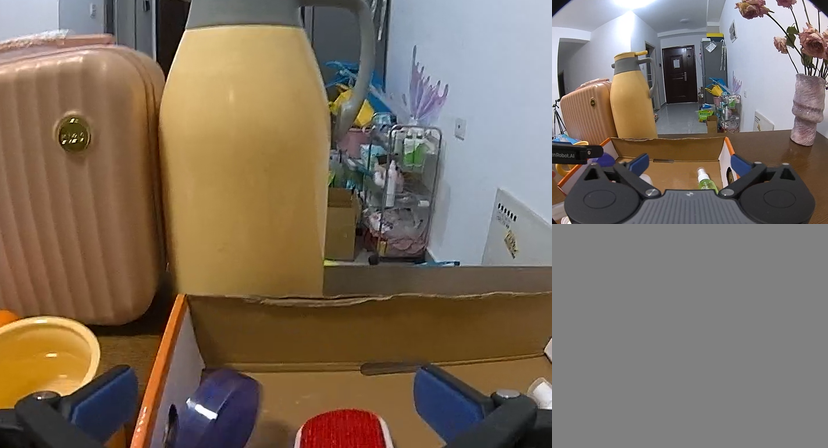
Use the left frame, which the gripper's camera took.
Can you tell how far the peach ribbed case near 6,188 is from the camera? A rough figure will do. 29 cm
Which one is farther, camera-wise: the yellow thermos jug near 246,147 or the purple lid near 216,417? The yellow thermos jug
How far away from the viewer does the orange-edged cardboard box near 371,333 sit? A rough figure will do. 31 cm
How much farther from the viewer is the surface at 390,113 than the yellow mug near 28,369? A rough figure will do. 190 cm
